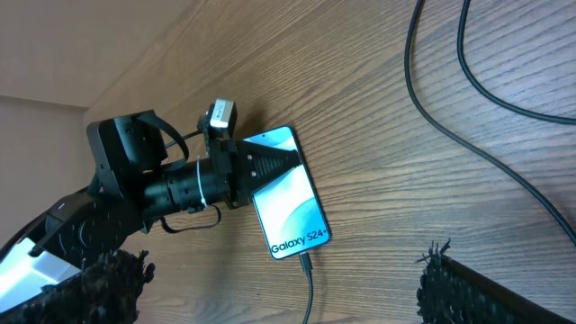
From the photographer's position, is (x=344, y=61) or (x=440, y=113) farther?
(x=344, y=61)

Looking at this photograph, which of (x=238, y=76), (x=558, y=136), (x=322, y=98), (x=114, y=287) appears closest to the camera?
(x=114, y=287)

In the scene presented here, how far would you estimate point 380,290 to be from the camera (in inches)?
12.75

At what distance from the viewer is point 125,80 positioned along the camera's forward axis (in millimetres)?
725

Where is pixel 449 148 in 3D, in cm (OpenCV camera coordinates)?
(15.8, -1.1, 28.0)

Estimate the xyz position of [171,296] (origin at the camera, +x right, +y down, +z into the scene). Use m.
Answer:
(-0.238, 0.284, 0.606)

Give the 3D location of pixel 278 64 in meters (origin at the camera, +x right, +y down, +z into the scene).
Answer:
(-0.010, -0.136, 0.413)

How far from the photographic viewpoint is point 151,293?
0.660m

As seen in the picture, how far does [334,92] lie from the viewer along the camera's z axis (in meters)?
0.358

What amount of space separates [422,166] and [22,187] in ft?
3.184

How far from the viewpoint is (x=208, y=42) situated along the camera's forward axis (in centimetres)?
51.4

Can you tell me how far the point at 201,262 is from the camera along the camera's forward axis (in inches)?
21.07

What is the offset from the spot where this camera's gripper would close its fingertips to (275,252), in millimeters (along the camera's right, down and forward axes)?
(-12, 83, 280)

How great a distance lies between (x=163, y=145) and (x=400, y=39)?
0.284 metres

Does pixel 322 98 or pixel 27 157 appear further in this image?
pixel 27 157

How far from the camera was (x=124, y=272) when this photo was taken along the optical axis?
8.4 centimetres

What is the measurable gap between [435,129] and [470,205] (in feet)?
0.259

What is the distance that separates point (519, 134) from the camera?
247 millimetres

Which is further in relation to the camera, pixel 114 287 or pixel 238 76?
pixel 238 76

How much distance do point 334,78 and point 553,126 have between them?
8.39 inches

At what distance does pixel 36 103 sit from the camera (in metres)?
0.850

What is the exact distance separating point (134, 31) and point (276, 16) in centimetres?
35.5

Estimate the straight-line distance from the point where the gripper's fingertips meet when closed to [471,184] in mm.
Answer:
246

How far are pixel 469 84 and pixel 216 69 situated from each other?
38.1 centimetres

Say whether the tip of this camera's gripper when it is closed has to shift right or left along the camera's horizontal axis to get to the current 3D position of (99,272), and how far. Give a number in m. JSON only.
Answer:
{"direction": "left", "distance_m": 0.047}

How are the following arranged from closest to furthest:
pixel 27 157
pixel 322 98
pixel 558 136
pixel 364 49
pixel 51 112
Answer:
1. pixel 558 136
2. pixel 364 49
3. pixel 322 98
4. pixel 27 157
5. pixel 51 112

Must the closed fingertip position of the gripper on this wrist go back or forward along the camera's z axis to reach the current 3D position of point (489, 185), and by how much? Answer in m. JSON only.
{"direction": "forward", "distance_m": 0.166}
